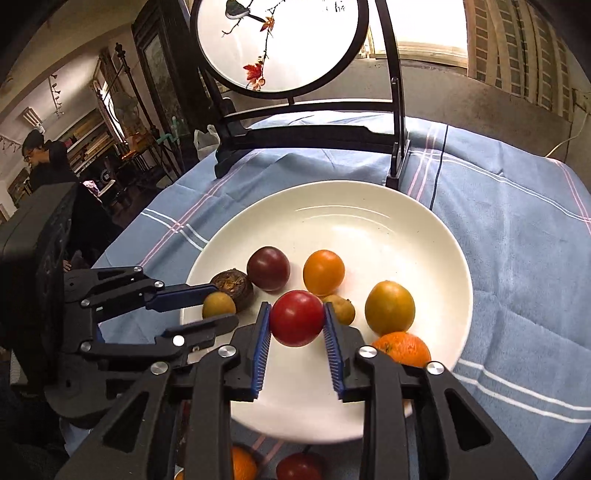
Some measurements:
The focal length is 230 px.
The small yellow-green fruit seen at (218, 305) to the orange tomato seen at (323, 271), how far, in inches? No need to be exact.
About 3 inches, straight-line.
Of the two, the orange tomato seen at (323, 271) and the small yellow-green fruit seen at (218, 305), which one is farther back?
I'd go with the orange tomato.
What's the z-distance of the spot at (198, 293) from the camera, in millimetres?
Close to 161 millimetres.
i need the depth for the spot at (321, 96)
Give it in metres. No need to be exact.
Somewhere near 0.91 metres.
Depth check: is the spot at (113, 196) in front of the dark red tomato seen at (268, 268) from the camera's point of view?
Nope.
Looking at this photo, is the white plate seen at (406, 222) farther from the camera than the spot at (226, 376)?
Yep.
